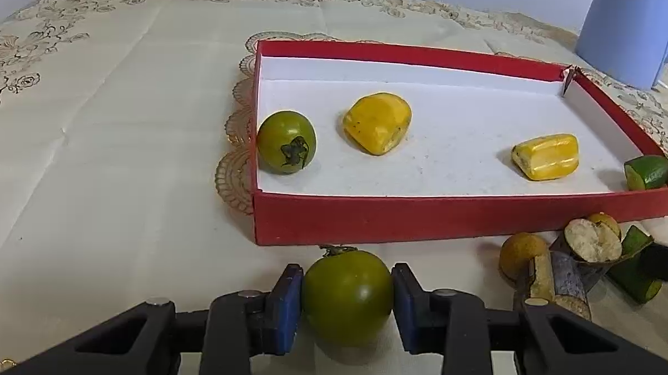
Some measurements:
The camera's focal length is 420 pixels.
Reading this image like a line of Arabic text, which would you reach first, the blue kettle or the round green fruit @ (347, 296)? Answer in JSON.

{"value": "the blue kettle"}

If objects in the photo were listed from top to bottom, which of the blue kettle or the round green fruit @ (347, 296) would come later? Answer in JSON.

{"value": "the round green fruit"}

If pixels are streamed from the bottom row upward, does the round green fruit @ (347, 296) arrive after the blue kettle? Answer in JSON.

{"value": "no"}

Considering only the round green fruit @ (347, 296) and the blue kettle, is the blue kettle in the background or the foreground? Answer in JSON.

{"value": "the background"}

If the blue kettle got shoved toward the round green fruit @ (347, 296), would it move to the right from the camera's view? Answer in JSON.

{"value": "no"}

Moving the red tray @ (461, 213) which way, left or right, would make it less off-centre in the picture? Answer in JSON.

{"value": "left"}

